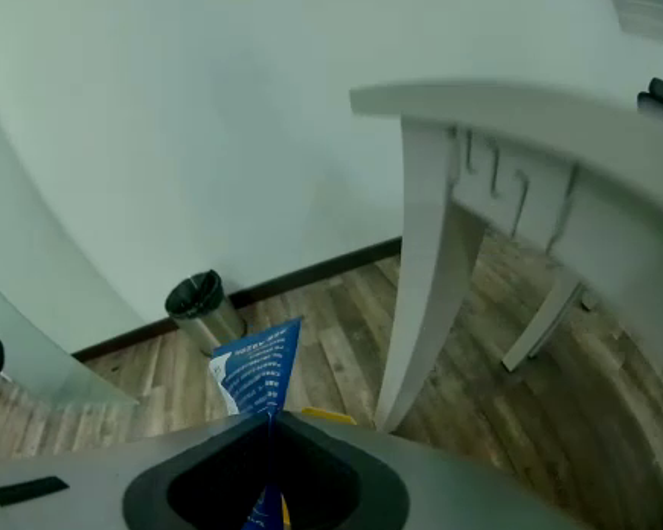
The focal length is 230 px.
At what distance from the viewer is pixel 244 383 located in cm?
11.2

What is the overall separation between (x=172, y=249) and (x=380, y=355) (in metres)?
0.897

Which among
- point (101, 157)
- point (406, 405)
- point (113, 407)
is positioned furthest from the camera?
point (113, 407)

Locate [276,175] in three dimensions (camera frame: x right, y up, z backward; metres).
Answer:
(-0.188, 0.329, -0.809)

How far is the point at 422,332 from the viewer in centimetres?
25.7

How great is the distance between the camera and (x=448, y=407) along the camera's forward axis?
61.8 cm

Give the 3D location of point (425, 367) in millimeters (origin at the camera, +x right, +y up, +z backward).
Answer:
(149, -150, -329)

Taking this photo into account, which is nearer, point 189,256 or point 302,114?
point 302,114

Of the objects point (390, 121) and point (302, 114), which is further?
point (390, 121)

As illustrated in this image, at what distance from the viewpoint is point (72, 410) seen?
557mm

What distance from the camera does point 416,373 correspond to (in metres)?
0.332

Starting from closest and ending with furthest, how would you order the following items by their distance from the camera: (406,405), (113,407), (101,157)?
(406,405), (101,157), (113,407)

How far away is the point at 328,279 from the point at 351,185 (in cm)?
44.3

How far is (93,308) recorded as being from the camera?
73.3 cm

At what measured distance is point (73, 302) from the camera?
0.672 meters

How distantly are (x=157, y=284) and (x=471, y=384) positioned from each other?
50.19 inches

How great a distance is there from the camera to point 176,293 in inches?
30.63

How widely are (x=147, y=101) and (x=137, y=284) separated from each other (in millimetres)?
741

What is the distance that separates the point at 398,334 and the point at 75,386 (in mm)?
1230

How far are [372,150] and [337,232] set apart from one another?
361 mm

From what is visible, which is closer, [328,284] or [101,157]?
[101,157]

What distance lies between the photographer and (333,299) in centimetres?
101.9

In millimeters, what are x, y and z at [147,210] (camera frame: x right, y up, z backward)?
(-663, 226, -677)
